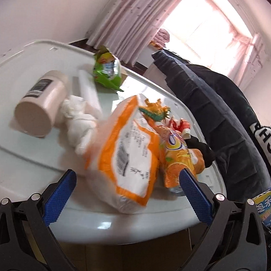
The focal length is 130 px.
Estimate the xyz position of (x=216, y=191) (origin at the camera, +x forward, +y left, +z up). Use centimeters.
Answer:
(26.0, -21.2, -14.5)

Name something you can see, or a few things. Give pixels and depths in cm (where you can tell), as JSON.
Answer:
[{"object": "crumpled white tissue", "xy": [80, 123], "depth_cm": 11.7}, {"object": "orange snack bag", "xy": [179, 154], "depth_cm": 16.5}, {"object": "beige bottle", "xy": [42, 104], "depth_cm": 8.9}, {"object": "dark blue blanket", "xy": [221, 116], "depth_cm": 39.5}, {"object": "green wrapper", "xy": [106, 70], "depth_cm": 22.6}, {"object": "pale plastic bin lid", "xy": [2, 146]}]

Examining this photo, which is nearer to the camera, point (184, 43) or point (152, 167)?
point (152, 167)

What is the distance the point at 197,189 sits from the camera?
78mm

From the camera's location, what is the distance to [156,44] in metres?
1.615

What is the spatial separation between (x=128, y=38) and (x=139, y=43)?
0.551 ft

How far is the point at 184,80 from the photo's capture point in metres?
0.651

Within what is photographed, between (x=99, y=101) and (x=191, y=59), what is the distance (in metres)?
2.847

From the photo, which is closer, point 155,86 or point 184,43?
point 155,86

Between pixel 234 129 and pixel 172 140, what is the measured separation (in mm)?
319

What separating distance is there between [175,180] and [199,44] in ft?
9.710

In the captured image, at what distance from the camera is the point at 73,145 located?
0.415 ft

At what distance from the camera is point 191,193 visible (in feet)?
0.279

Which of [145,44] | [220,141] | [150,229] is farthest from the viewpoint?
[145,44]

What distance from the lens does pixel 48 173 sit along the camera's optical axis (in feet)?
0.325

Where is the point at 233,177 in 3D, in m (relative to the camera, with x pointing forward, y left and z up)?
(0.296, -0.304, -0.128)

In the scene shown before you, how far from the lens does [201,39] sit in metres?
1.843

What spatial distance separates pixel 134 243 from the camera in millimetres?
109
